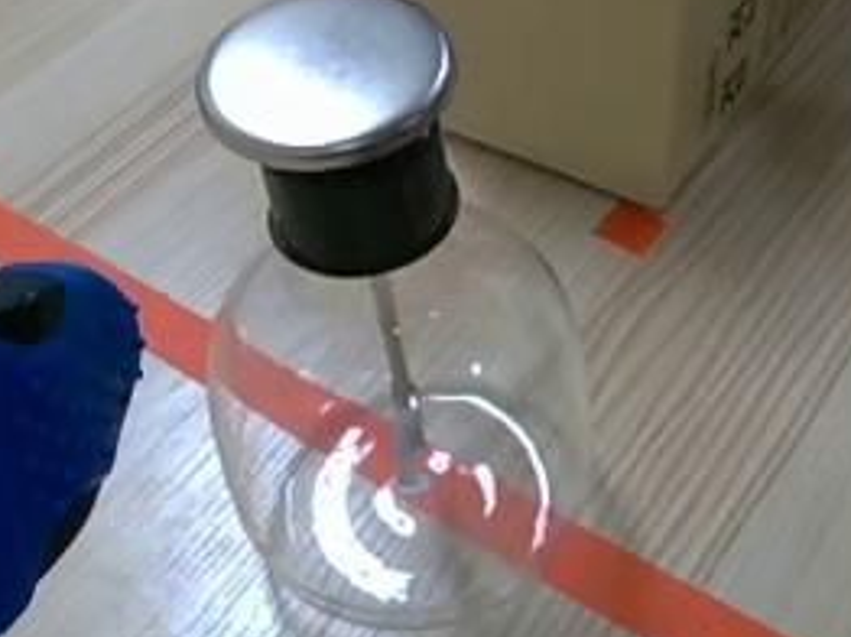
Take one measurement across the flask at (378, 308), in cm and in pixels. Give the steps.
True size ≈ 7.8 cm
Edges: (218, 315), (562, 300)
Apparent size = √((562 − 218)² + (315 − 300)²) = 344 px
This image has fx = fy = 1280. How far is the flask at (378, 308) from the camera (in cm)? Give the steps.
Depth = focal length × true size ÷ apparent size = 1280 × 7.8 ÷ 344 = 29.0 cm
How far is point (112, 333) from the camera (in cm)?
10.8
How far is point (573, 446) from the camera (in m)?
0.33
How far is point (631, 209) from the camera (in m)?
0.42
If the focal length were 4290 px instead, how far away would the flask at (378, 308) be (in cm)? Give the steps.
Depth = focal length × true size ÷ apparent size = 4290 × 7.8 ÷ 344 = 97.3 cm
